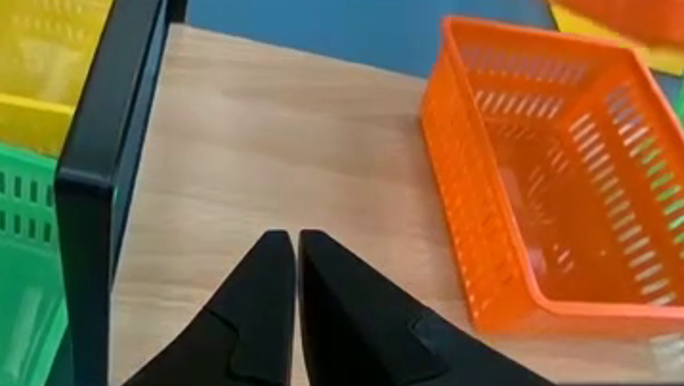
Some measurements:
Distance of the orange basket located at (589, 182) from the lens? Use cm. Number only. 34.4
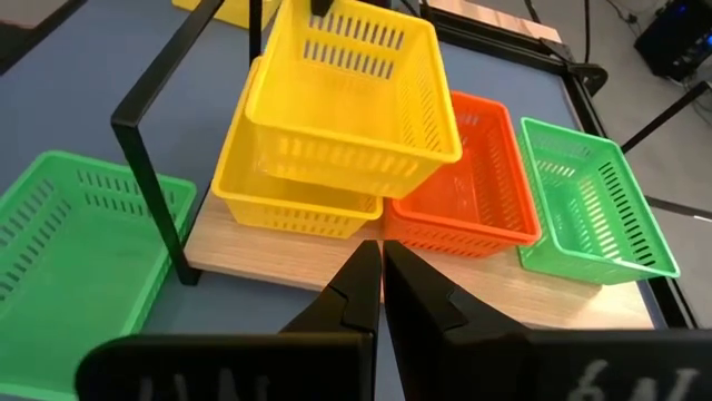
Distance of the orange basket located at (465, 191) from the lens? Use cm. Number only. 34.2
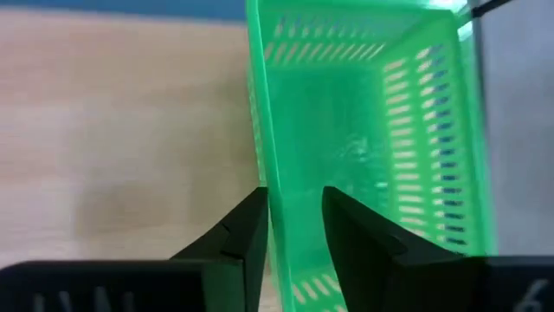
Distance of the surface at (455, 16) from the lens? Use cm. Number only. 14.6
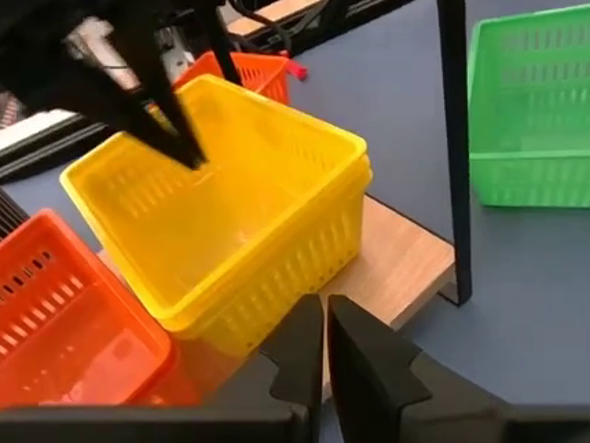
Distance of the shelf located at (405, 252) from the lens? Use cm. Number only. 24.0
